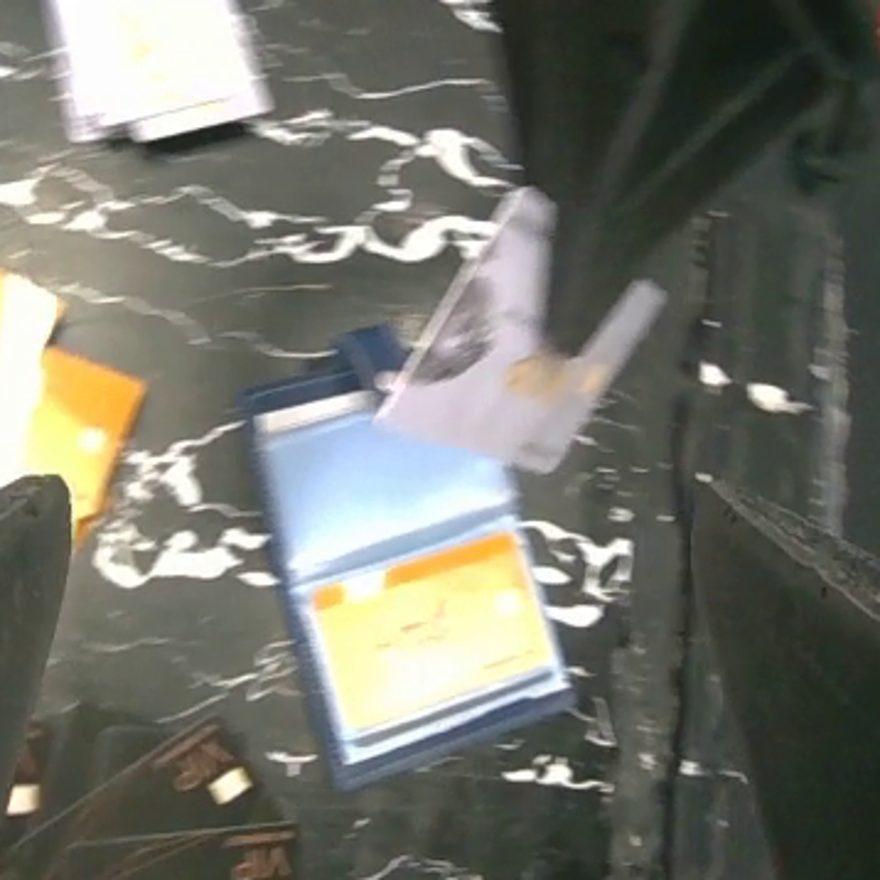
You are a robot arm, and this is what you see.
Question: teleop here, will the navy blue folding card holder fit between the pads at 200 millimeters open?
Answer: Yes.

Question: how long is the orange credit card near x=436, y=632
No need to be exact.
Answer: Roughly 88 millimeters.

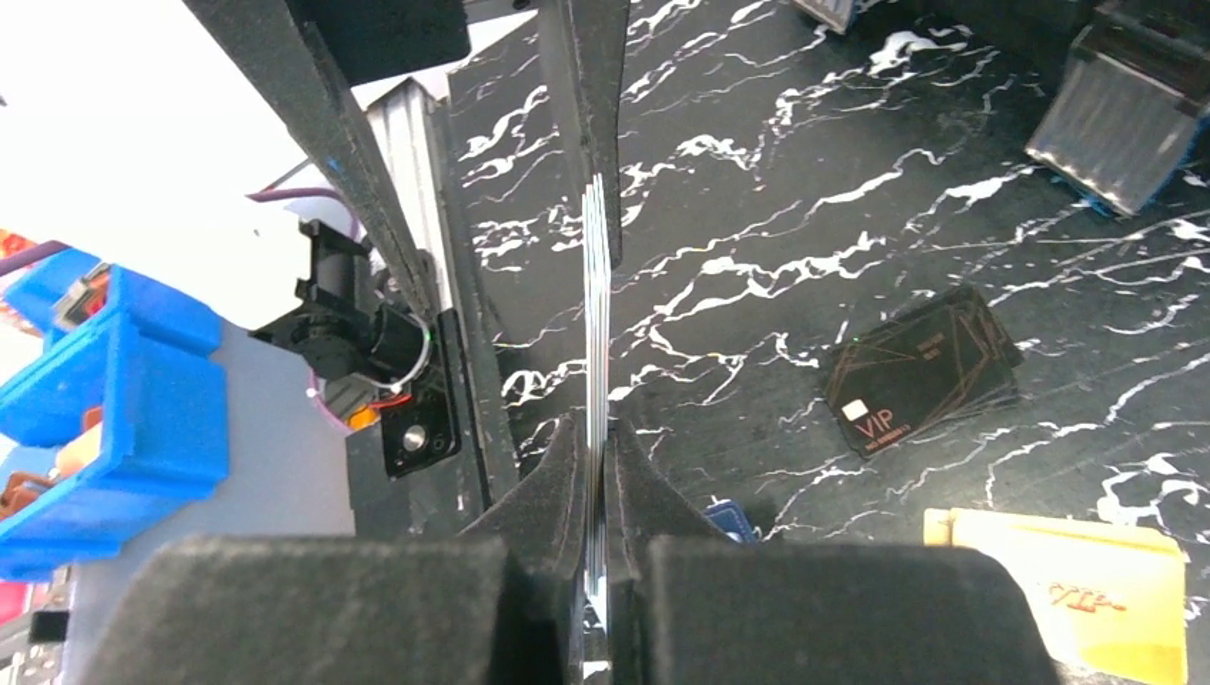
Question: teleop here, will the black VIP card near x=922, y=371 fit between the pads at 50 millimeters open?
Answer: No.

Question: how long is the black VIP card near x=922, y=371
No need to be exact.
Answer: Roughly 100 millimeters.

